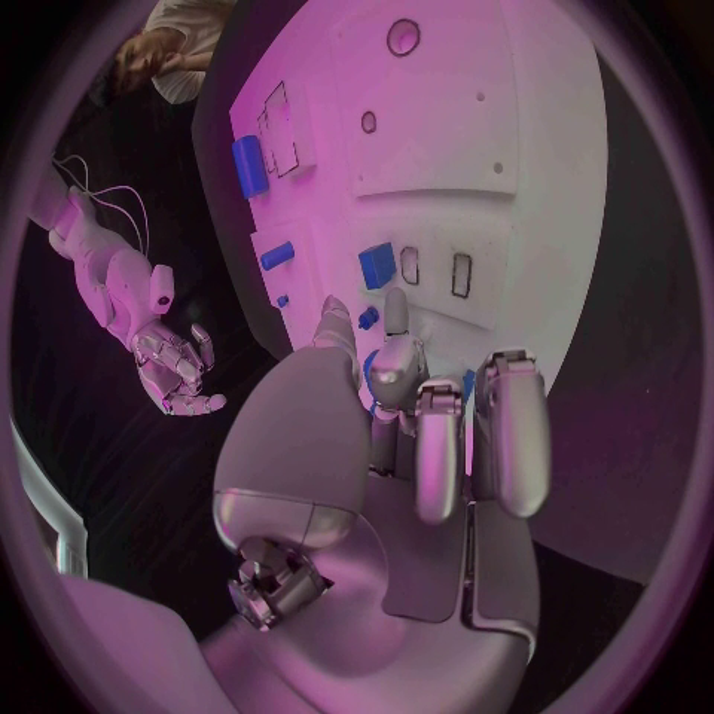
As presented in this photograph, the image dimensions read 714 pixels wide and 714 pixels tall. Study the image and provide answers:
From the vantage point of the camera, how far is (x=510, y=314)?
11.0 centimetres

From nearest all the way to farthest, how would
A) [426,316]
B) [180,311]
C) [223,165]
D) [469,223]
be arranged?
[469,223] → [426,316] → [223,165] → [180,311]

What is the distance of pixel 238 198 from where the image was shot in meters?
0.249

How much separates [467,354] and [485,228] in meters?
0.081

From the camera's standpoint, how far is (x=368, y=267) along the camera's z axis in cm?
13.0

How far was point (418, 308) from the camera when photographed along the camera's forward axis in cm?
16.0

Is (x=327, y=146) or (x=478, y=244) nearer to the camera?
(x=478, y=244)

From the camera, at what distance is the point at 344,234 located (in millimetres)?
168

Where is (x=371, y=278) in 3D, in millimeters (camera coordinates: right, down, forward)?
(7, -43, 134)

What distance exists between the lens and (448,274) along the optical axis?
0.122 metres

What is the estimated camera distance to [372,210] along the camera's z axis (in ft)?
0.454

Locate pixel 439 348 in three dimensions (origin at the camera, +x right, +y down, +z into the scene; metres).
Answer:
(0.067, -0.006, 0.166)

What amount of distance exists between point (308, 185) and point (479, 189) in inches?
5.89

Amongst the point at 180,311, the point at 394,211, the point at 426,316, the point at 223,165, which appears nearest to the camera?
the point at 394,211

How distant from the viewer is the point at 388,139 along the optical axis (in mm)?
98

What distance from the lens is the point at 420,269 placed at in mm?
133

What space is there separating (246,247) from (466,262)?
344mm

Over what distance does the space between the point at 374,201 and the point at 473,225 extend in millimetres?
74

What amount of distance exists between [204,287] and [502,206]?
3.016 feet

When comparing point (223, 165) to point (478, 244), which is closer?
point (478, 244)

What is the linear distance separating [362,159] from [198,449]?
3.601 feet

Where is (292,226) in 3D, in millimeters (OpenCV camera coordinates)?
(-73, -112, 192)

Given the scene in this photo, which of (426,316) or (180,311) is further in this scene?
(180,311)
